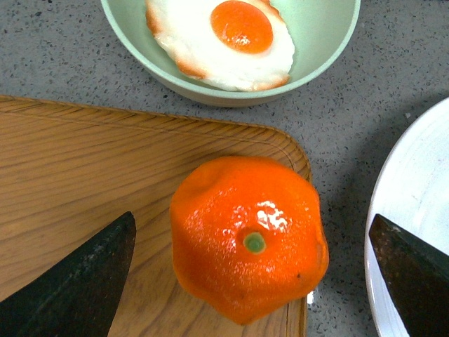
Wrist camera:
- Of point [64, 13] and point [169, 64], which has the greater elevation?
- point [169, 64]
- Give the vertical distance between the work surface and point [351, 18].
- 5.4 centimetres
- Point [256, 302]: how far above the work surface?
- 6.3 centimetres
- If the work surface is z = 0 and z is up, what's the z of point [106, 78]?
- 0.0 centimetres
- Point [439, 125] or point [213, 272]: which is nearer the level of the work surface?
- point [439, 125]
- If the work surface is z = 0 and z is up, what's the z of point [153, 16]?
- 3.0 centimetres
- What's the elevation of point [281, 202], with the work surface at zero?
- 6.6 centimetres
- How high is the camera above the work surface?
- 17.0 centimetres
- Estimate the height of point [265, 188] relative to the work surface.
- 6.5 centimetres
